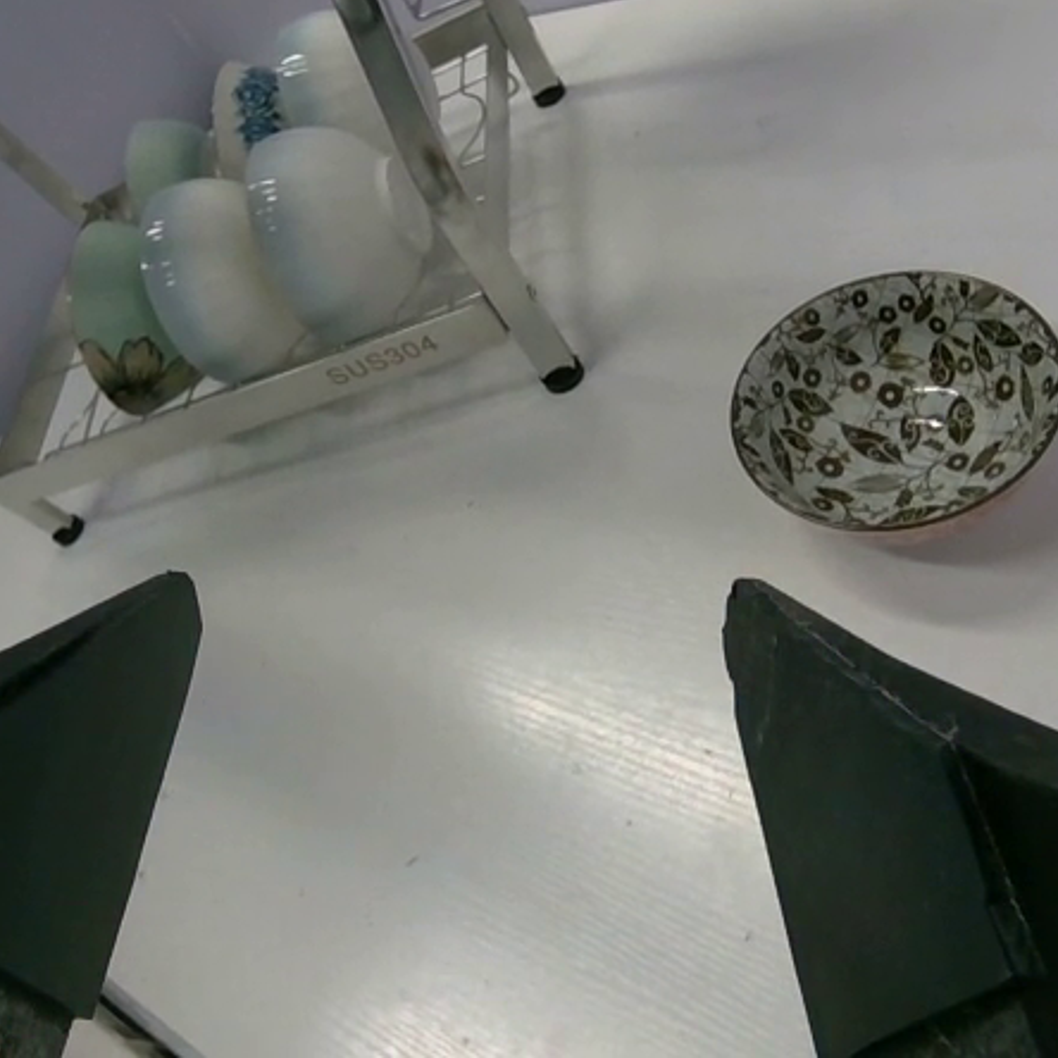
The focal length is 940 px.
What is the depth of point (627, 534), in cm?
43.9
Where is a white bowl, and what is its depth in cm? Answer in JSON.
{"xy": [322, 86], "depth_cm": 53.8}
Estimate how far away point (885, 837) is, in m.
0.087
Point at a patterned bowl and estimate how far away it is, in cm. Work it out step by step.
Position in the image: (901, 401)
Opposite edges: (899, 272), (899, 530)
Apparent size = 530 - 272 = 258 px
Real size ~ 10.2 cm
Depth = focal length * real size / apparent size = 940 * 10.2 / 258 = 37.2 cm
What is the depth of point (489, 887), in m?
0.382
